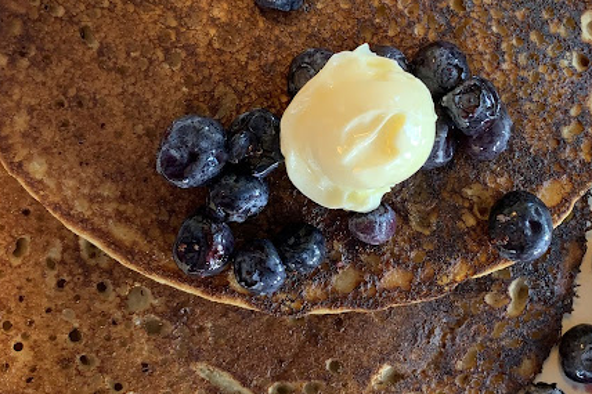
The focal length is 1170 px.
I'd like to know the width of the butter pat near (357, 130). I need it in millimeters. Looks like 34 mm.
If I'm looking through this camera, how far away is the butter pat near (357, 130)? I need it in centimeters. Roughly 25.1 cm.
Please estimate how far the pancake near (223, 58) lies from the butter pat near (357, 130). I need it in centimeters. Just about 4.2 cm.
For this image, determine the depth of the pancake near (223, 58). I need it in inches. 10.7 in.
